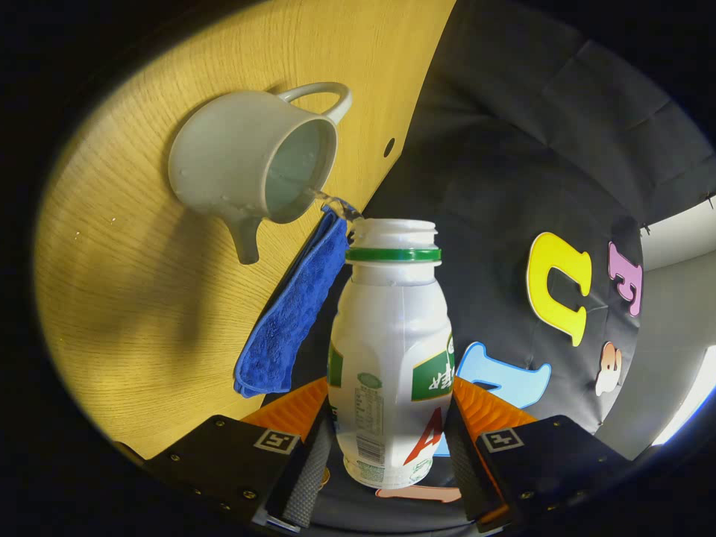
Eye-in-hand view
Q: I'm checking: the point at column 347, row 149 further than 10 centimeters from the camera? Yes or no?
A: yes
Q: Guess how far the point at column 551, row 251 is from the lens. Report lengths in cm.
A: From the viewpoint of this photo, the point at column 551, row 251 is 49.4 centimeters away.
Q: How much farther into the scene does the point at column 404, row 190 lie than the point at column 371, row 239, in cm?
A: Subtracting the depth of the point at column 371, row 239 from that of the point at column 404, row 190 gives 49.5 centimeters.
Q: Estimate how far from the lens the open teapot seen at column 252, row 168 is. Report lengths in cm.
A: The range from the camera to the open teapot seen at column 252, row 168 is 7.5 centimeters.
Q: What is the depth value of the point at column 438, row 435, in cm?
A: The point at column 438, row 435 is at a depth of 8.3 centimeters.
